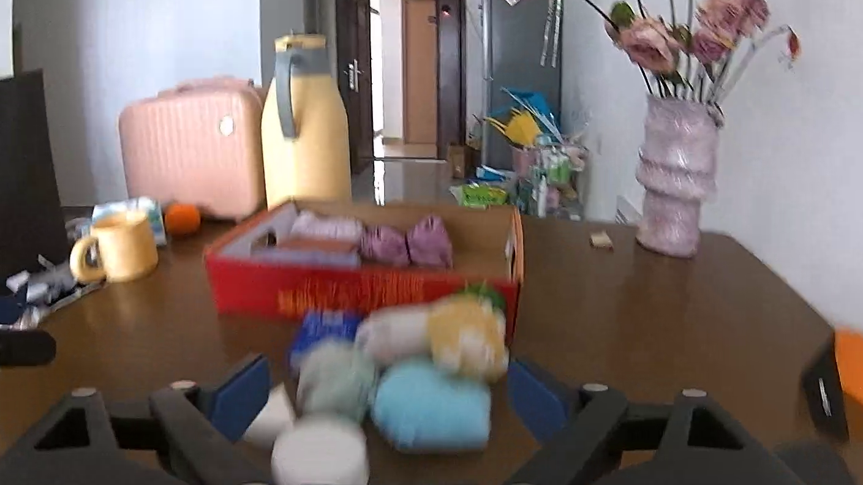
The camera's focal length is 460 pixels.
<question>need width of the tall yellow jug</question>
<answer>0.130 m</answer>
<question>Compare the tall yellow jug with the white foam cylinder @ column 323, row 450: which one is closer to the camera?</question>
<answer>The white foam cylinder</answer>
